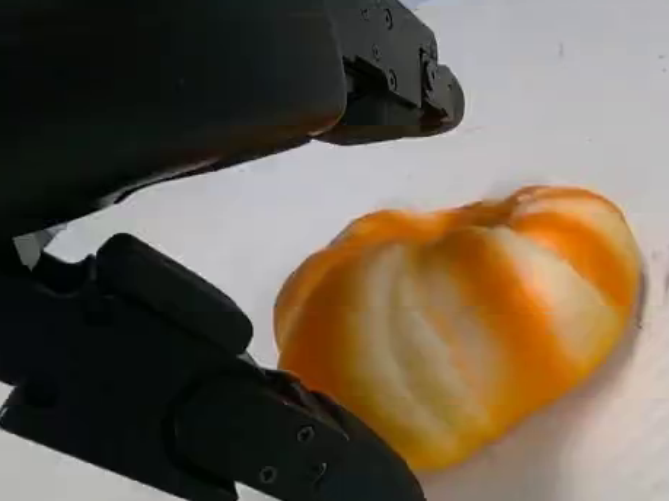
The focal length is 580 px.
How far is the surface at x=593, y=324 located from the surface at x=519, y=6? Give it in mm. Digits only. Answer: 298
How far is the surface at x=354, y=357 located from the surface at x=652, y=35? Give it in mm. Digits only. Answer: 224
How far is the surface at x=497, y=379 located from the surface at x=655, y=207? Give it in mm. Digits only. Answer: 91
